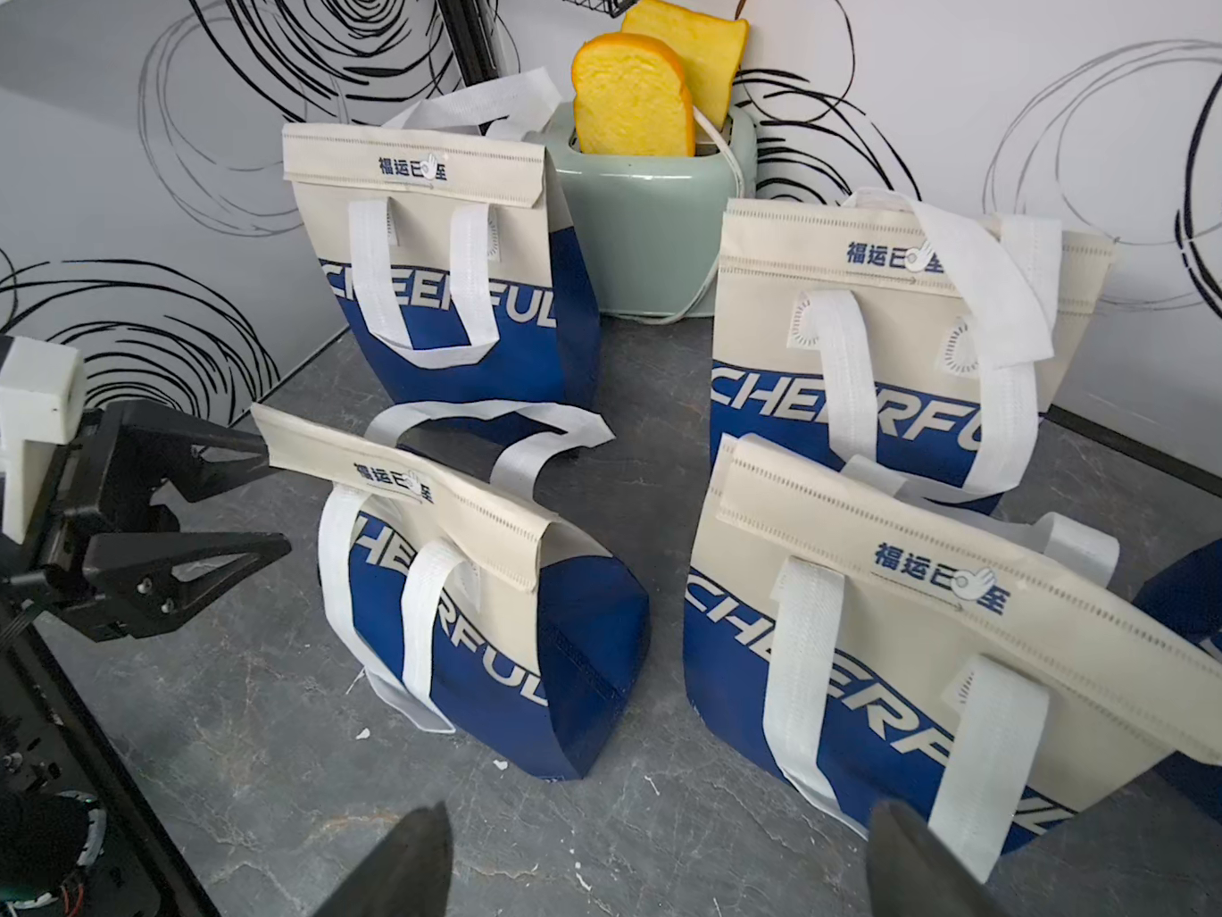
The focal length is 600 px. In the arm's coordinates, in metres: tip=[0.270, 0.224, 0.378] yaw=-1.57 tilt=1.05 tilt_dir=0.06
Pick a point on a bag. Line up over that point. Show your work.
Bag: pixel (486, 625)
Spot straight below the gripper: (722, 895)
Gap right in the image ≈ -0.103 m
Gap up in the image ≈ 0.098 m
Image right, in the arm's axes = (cos(yaw), sin(yaw)) = (cos(-1.57), sin(-1.57)) = (0.001, -1.000)
Image up, in the arm's axes = (-sin(yaw), cos(yaw)) = (1.000, 0.001)
Move = gap right × image right + gap up × image up = -0.103 × (0.001, -1.000) + 0.098 × (1.000, 0.001) = (0.098, 0.103) m
Goal = tip + move = (0.270, 0.224) + (0.098, 0.103) = (0.368, 0.327) m
Distance to move = √(0.098² + 0.103²) = 0.142 m
Lined up before the move (within 0.02 m)? 0.142 ≥ 0.02, so no
